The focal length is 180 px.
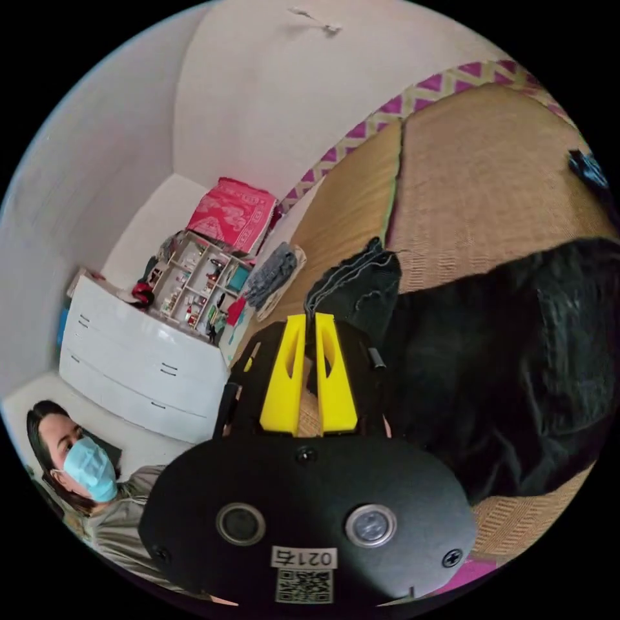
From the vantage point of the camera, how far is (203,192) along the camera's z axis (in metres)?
2.093

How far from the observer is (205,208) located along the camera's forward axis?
1863 millimetres

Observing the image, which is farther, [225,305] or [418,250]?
[225,305]

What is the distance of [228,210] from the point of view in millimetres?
1951

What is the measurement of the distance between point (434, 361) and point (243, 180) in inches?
106.56

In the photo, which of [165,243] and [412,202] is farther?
[165,243]

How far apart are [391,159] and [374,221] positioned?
46.6 cm

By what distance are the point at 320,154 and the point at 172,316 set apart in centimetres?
252.7

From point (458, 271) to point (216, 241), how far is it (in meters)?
2.459

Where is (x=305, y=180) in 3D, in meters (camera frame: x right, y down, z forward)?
(-0.070, -1.474, 1.698)

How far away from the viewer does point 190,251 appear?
2.078 m

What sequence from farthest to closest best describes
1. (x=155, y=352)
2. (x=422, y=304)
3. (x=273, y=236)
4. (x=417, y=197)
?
1. (x=273, y=236)
2. (x=155, y=352)
3. (x=417, y=197)
4. (x=422, y=304)

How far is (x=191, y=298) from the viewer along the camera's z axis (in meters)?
2.157

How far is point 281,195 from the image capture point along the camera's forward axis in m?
2.033

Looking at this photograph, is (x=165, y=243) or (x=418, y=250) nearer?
(x=418, y=250)

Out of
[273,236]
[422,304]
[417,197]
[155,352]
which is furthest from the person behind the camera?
[273,236]

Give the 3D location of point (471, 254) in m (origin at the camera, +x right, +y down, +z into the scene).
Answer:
(0.278, -0.106, 0.237)

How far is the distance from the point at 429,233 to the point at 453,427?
0.370 metres

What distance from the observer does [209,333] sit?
6.954 ft

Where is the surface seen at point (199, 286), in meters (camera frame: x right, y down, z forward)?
(-1.514, -0.382, 2.180)

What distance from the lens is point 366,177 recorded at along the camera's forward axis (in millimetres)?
723

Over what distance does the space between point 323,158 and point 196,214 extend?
166.0cm

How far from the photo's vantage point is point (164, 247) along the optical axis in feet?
6.033
